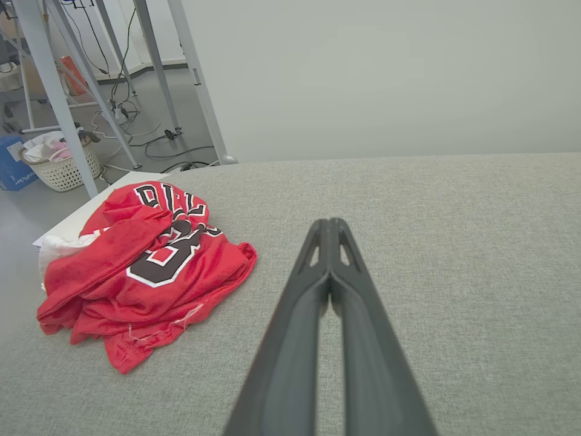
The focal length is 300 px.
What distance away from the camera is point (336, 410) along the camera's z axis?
196 millimetres

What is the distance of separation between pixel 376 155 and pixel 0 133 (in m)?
2.432

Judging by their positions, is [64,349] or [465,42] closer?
[64,349]

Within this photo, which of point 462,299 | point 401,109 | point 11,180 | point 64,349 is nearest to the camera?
point 462,299

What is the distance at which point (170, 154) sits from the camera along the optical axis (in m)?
1.426

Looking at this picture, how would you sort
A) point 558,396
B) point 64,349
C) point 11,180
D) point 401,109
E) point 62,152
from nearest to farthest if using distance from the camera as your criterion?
point 558,396 < point 64,349 < point 401,109 < point 62,152 < point 11,180

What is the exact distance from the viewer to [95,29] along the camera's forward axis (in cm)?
223.6

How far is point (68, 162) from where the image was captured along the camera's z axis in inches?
46.94

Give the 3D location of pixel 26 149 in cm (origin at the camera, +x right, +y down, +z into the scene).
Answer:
(-108.0, -28.0, 125.2)

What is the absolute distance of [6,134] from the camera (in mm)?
1915

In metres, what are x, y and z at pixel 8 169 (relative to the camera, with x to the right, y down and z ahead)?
(-1.195, -0.207, 1.294)

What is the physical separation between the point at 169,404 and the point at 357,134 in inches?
23.30

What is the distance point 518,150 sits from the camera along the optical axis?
0.589m

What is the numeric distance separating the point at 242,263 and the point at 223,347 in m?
0.073

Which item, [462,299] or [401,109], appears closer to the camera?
[462,299]

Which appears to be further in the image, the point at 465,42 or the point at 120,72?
the point at 120,72

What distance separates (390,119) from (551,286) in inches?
18.67

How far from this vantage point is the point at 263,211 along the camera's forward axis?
0.363m

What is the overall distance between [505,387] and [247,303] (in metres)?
0.203

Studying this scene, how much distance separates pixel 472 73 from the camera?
519mm

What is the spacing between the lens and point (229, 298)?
0.900 feet

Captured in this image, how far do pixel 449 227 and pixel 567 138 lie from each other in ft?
1.714

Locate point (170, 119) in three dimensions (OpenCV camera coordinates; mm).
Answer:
(-714, -589, 1799)
